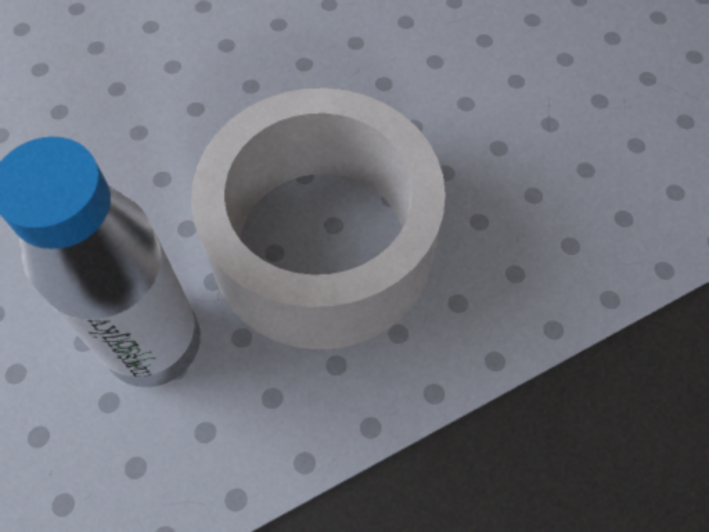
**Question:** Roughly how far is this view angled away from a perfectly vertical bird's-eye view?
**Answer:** 26 deg

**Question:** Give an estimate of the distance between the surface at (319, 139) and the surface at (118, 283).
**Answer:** 13.3 centimetres

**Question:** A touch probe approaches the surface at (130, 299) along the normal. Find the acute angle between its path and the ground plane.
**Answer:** 0 deg

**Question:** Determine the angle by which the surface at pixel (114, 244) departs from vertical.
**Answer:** 18 deg

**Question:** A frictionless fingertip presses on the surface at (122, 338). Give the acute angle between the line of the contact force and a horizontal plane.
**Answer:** 0 deg

